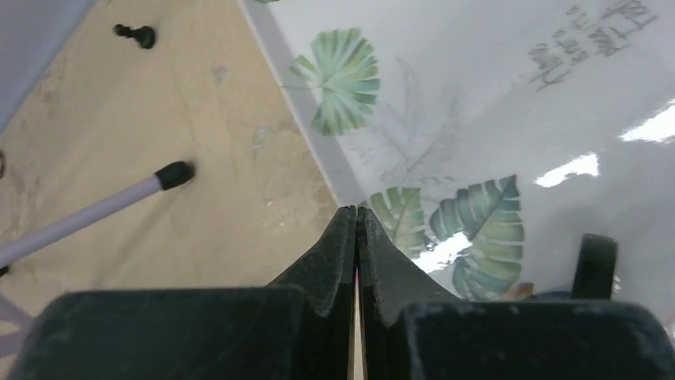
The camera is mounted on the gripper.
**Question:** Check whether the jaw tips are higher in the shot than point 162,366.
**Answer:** yes

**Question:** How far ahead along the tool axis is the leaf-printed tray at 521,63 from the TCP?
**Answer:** 10.5 centimeters

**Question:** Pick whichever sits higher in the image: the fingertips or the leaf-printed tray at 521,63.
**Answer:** the leaf-printed tray at 521,63

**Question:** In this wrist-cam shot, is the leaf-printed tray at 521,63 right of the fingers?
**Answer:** yes

